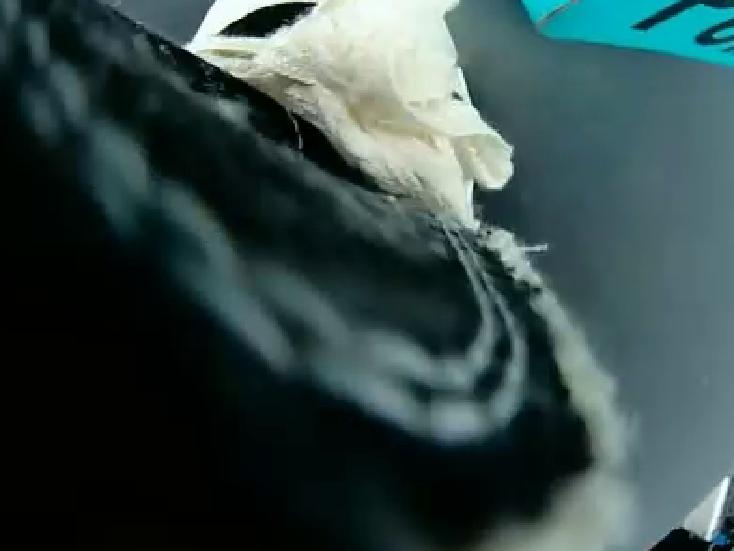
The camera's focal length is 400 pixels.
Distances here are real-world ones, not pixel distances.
The spot at column 708, row 299 and the spot at column 641, row 288 are 8 centimetres apart.
Looking at the spot at column 507, row 21 and the spot at column 641, row 288, the one further back is the spot at column 641, row 288.
Of the spot at column 523, row 195 and the spot at column 708, row 299, the more remote from the camera is the spot at column 708, row 299.
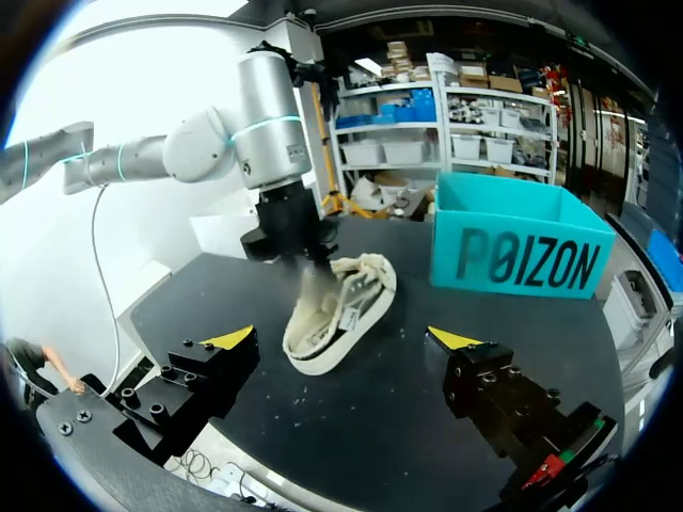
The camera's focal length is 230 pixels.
The spot at column 378, row 414 and the spot at column 313, row 334 are 15 centimetres apart.
Looking at the spot at column 485, row 244 and the spot at column 269, row 422, the one further back is the spot at column 485, row 244.
Of the spot at column 426, row 122 and the spot at column 313, row 334, the more remote from the camera is the spot at column 426, row 122.
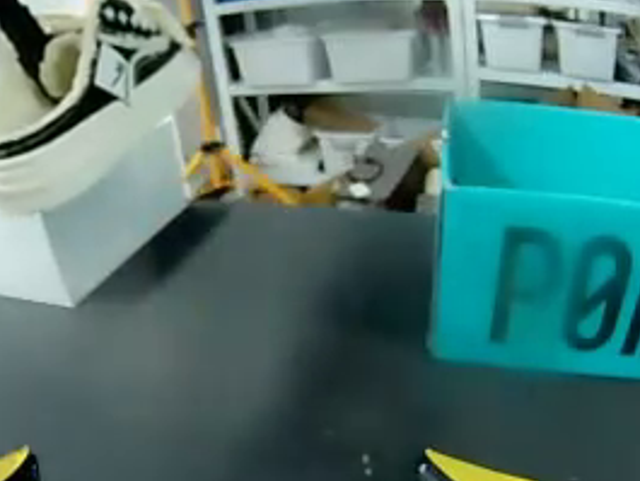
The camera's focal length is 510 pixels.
The spot at column 201, row 465 and the spot at column 609, row 68 are 225 centimetres apart.
Looking at the spot at column 390, row 129 and the spot at column 201, row 465, the one further back is the spot at column 390, row 129.
Of the spot at column 609, row 68 and the spot at column 554, row 373, the more remote from the camera is the spot at column 609, row 68.
